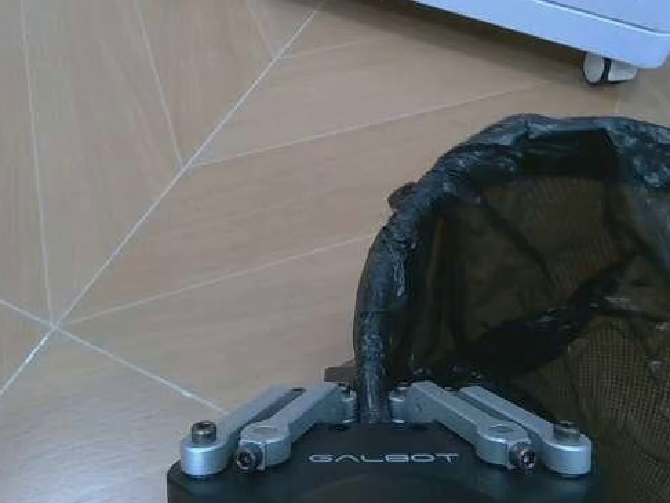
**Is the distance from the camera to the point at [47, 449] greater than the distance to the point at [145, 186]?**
Nope.

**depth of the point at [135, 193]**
54.9 cm.

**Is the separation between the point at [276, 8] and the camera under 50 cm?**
Nope.

